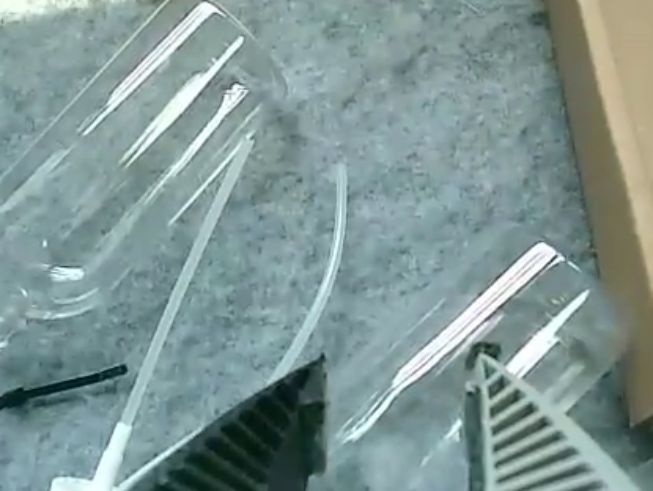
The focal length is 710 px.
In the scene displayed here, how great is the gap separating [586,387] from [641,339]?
0.095ft

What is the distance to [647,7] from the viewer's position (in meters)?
0.204

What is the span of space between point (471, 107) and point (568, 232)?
0.154ft

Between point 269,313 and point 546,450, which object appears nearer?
point 546,450

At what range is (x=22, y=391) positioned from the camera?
200 mm

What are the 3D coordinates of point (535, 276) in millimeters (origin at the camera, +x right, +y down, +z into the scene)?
(55, 8, 186)

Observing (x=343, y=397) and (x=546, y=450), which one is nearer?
(x=546, y=450)

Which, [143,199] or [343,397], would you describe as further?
[143,199]

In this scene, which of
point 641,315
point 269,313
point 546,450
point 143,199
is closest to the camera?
point 546,450

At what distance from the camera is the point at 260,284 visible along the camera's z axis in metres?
0.201

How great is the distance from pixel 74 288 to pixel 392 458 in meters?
0.105

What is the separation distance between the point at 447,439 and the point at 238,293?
2.76 inches

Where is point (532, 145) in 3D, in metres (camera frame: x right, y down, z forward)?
(0.058, -0.028, 0.200)

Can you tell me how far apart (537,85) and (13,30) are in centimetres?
17.7

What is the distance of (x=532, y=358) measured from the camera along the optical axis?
17.7 cm

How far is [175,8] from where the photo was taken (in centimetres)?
24.2

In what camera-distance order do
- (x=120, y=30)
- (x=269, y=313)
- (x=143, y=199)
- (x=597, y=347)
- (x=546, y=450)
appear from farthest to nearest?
(x=120, y=30) > (x=143, y=199) > (x=269, y=313) > (x=597, y=347) > (x=546, y=450)

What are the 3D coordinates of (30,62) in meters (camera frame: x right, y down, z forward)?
(-0.099, -0.062, 0.246)

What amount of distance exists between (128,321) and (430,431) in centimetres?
9.1

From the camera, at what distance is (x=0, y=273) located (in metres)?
0.218

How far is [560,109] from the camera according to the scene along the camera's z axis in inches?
7.95

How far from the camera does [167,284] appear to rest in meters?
0.206

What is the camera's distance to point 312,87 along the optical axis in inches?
8.68
